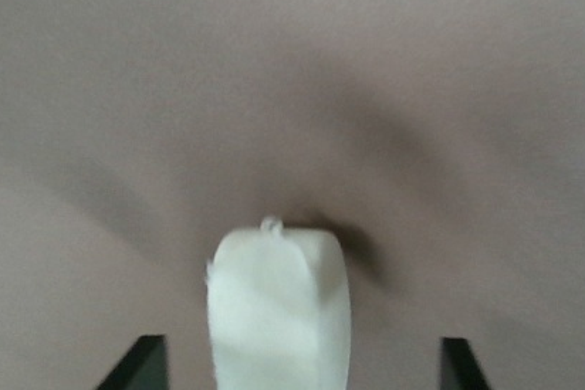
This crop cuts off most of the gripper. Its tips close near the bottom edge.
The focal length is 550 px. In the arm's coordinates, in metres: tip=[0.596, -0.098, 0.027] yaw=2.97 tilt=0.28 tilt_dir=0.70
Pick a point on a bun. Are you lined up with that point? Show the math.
Bun: at (279, 332)
Going straight down, the gripper lands at: (302, 377)
Error right in the image ~ -0.003 m
Error up in the image ~ 0.022 m
Image right, in the arm's axes = (cos(yaw), sin(yaw)) = (cos(2.97), sin(2.97)) = (-0.985, 0.171)
Image up, in the arm's axes = (-sin(yaw), cos(yaw)) = (-0.171, -0.985)
Move = error right * image right + error up * image up = -0.003 * (-0.985, 0.171) + 0.022 * (-0.171, -0.985) = (-0.001, -0.022) m
New position = tip + move = (0.596, -0.098) + (-0.001, -0.022) = (0.595, -0.120) m
Distance to move = sqrt((-0.001)**2 + (-0.022)**2) = 0.022 m
Lined up (within 0.02 m)? 0.022 >= 0.02, so no
